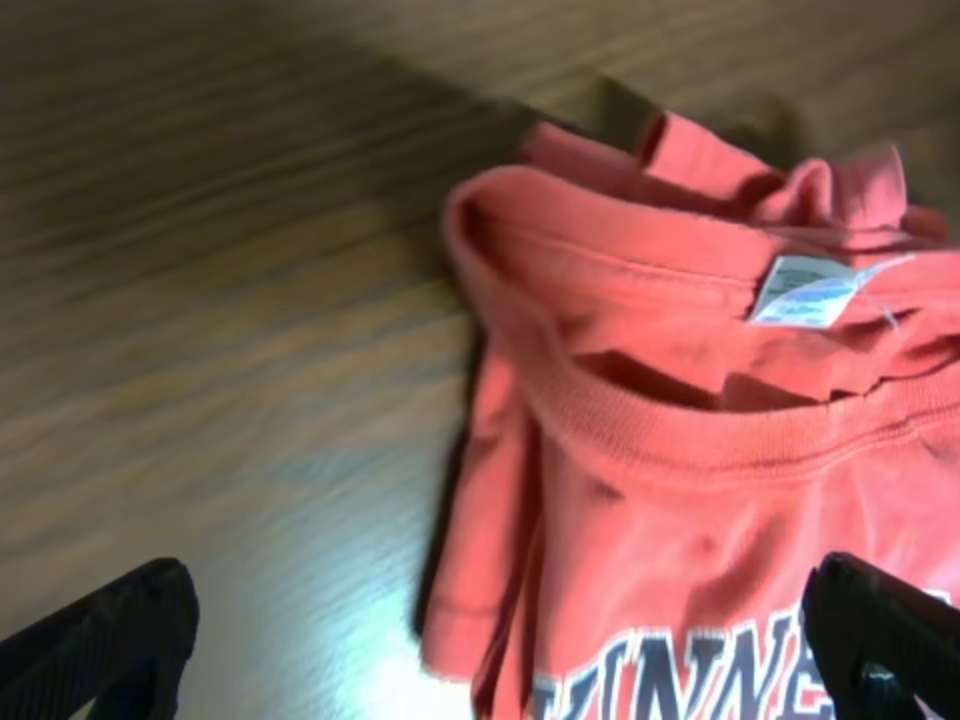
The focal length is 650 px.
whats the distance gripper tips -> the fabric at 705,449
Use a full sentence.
The fabric lies roughly 102 mm from the fingertips.

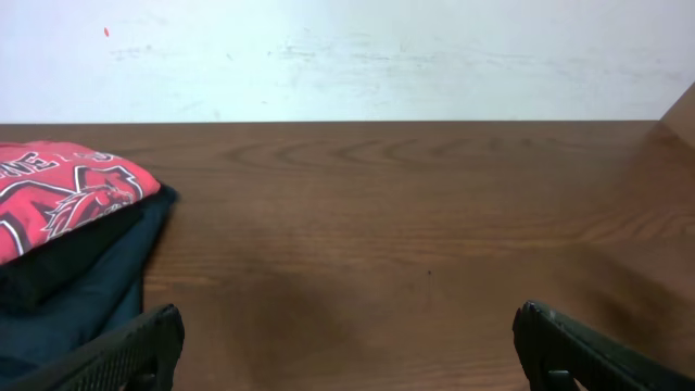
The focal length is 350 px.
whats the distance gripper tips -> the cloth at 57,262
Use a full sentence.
The cloth at 57,262 lies roughly 387 mm from the fingertips.

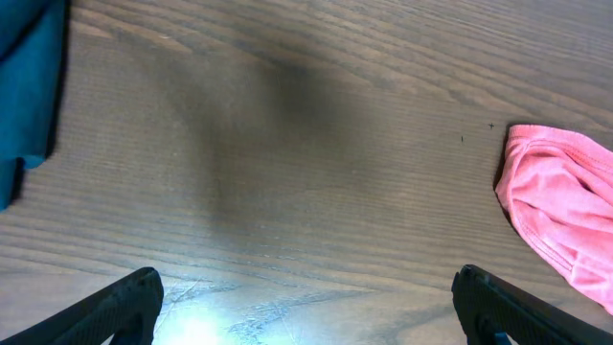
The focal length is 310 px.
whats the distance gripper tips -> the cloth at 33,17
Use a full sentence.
The cloth at 33,17 lies roughly 258 mm from the fingertips.

